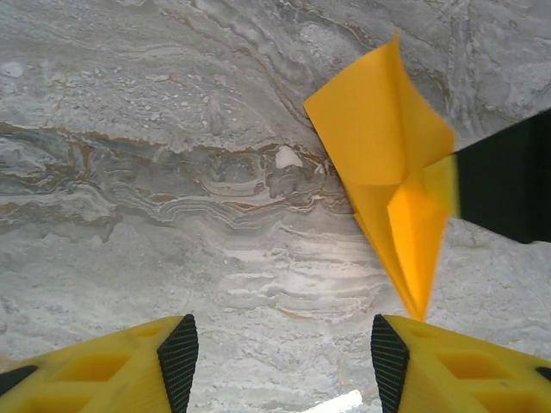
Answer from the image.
quick check: the paper plane seen at x=387, y=155 left or right of the tool tip
Answer: right
depth from camera for the paper plane seen at x=387, y=155
Use m. Number only.
Answer: 0.24
